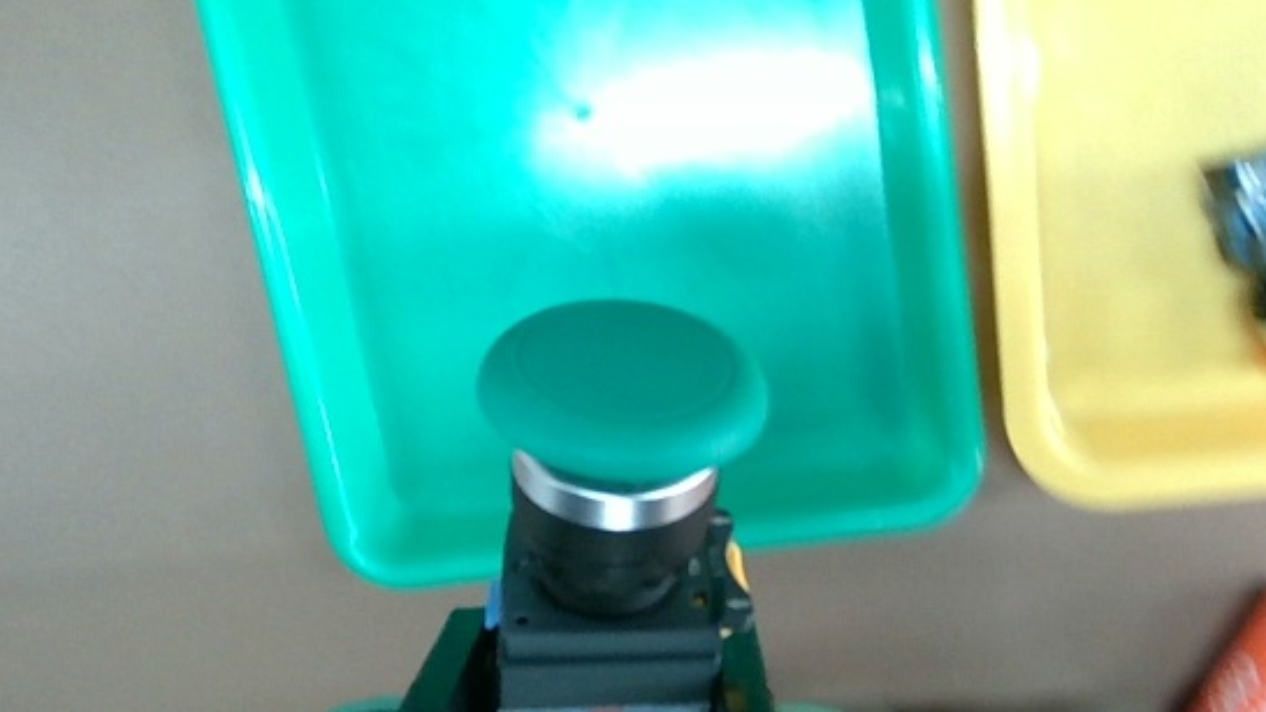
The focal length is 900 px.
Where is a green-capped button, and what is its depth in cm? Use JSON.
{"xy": [622, 393], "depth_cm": 12.6}
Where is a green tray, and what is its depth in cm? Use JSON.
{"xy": [564, 40], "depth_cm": 32.6}
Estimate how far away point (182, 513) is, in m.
0.380
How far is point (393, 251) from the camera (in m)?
0.346
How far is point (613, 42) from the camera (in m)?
0.325
